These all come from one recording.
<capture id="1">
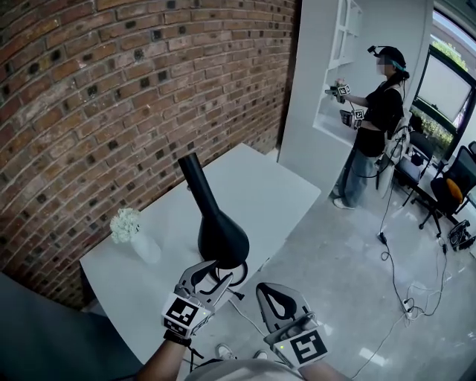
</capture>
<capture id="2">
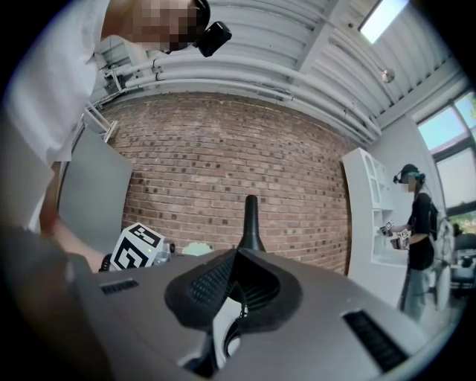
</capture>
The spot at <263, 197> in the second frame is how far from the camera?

Approximately 847 mm.

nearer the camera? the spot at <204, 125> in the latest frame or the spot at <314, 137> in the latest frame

The spot at <204, 125> in the latest frame.

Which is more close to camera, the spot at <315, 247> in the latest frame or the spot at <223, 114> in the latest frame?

The spot at <315, 247> in the latest frame.

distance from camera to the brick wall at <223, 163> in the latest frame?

Approximately 859 mm.

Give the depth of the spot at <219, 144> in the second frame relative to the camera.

Approximately 896 mm.

